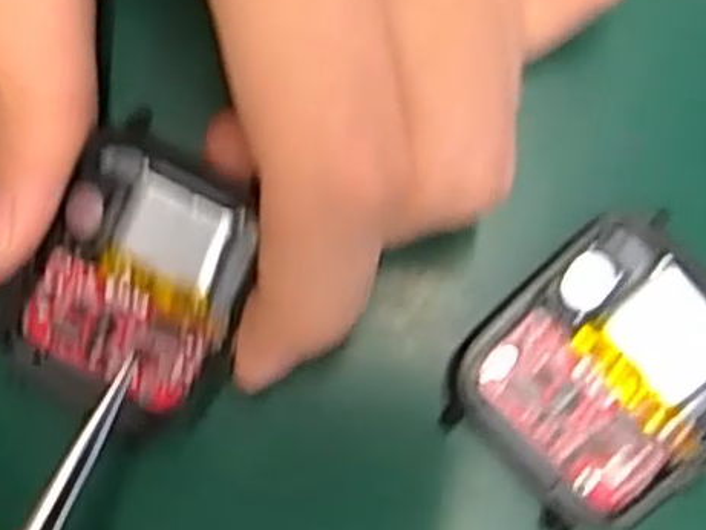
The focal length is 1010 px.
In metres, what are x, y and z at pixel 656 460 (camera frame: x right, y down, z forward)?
(0.047, 0.030, 0.161)

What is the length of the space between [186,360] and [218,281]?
0.01 metres

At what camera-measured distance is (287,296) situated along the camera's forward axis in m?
0.14

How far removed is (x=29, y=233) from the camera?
6.18 inches

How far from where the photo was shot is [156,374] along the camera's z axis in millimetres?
164

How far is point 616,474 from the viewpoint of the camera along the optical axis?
6.33 inches

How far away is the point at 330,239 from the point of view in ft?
0.43

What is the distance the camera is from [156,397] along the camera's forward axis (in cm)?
16.4

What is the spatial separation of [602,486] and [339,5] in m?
0.09

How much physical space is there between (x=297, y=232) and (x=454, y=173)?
0.078ft

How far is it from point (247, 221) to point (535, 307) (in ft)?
0.16

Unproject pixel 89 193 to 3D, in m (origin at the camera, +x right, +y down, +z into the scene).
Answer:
(-0.042, -0.012, 0.161)

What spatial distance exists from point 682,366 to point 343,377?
6.0 cm

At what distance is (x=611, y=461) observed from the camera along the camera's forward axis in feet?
0.53

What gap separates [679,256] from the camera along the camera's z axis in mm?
164

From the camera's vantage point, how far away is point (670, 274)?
164 millimetres

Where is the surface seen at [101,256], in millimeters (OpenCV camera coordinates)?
(-41, -1, 165)

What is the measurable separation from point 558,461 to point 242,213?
63 mm
